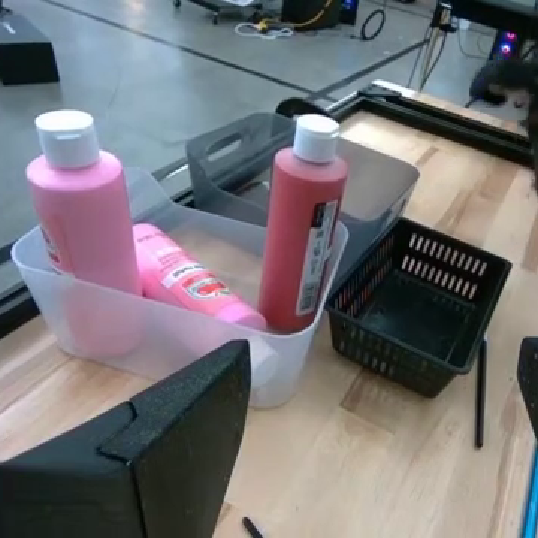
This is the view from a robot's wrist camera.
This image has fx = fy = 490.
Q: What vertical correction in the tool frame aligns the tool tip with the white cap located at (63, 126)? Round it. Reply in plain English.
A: In the wrist view, the vertical jog that puts the tool tip in line with the white cap located at (63, 126) is 0.04 metres up.
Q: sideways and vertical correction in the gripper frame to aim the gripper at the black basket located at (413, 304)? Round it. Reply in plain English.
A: The alignment correction needed for the black basket located at (413, 304) in the gripper's frame is 0.05 metres to the right and 0.12 metres down.
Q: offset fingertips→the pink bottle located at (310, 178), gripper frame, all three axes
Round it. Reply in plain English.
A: The arm brings its fingertips to the pink bottle located at (310, 178) by translating the gripper 0.03 metres to the left, 0.01 metres up and 0.21 metres forward.
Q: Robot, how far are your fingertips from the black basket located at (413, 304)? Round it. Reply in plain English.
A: The Euclidean distance from the gripper fingertips to the black basket is 0.34 metres.
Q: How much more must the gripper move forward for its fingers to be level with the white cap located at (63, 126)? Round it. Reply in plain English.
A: Along the gripper's pointing direction, the white cap located at (63, 126) lies ahead of the fingertips by 0.16 metres.
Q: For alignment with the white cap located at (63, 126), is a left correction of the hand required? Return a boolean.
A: true
